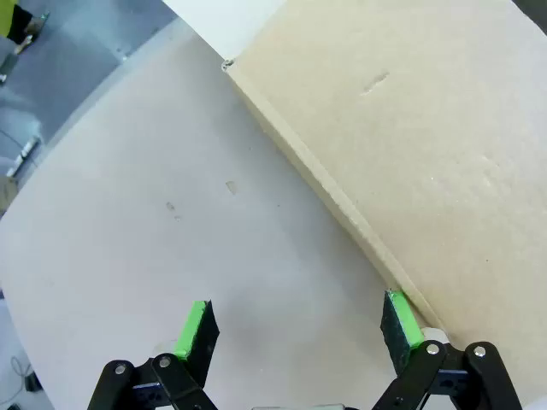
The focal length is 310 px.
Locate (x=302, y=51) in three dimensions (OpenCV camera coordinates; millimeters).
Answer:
(14, -76, 136)

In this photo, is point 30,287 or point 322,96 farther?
point 30,287

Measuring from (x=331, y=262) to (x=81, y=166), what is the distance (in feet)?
0.921

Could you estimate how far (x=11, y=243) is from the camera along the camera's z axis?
0.312 m

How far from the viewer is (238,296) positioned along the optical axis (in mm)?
246

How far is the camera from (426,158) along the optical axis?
0.380 ft

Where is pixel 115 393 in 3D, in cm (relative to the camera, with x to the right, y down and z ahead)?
(-4.9, 5.7, 7.5)

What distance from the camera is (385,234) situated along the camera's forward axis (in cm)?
12.9

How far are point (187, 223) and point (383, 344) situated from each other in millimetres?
193

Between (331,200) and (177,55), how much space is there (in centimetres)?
25.4

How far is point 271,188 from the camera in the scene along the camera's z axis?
25.3 centimetres

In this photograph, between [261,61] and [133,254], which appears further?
[133,254]

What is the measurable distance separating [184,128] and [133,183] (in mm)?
73

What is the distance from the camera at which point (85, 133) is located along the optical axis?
30.3 cm

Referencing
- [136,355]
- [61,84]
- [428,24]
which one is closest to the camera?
[428,24]

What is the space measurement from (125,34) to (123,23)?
2.89 inches

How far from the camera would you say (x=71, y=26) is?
4.319 ft

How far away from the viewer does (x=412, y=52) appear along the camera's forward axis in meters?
0.111

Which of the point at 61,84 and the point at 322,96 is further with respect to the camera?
the point at 61,84

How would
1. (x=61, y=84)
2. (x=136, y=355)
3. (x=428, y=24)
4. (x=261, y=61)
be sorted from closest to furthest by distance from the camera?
(x=428, y=24), (x=261, y=61), (x=136, y=355), (x=61, y=84)

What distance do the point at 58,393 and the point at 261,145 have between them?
39.1 centimetres

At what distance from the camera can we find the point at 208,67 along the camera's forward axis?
0.282 meters

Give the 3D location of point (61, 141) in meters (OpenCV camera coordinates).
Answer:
(-0.259, -0.084, 0.311)
